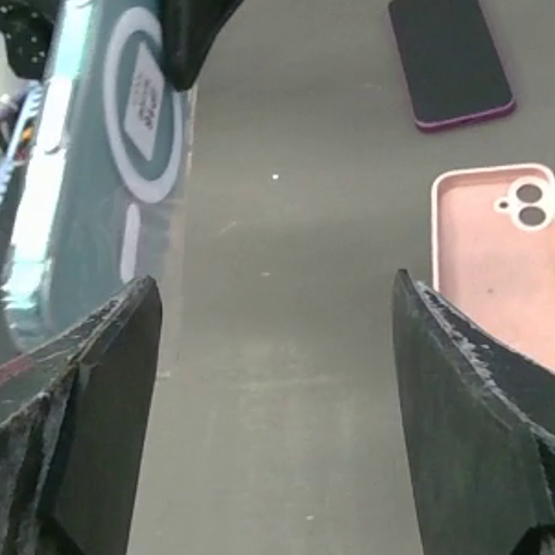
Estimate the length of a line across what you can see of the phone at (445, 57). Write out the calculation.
True span ≈ 6.9 cm
Edge pixels: (403, 68), (494, 45)
Apparent span = sqrt((494 - 403)^2 + (68 - 45)^2) = 94 px
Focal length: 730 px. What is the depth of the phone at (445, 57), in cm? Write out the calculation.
Depth = focal length * true span / apparent span = 730 * 6.9 / 94 = 53.6 cm
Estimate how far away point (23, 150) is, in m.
0.601
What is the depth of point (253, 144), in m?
0.543
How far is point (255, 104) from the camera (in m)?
0.570
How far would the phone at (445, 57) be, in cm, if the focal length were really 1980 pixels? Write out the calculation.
Depth = focal length * true span / apparent span = 1980 * 6.9 / 94 = 145.3 cm
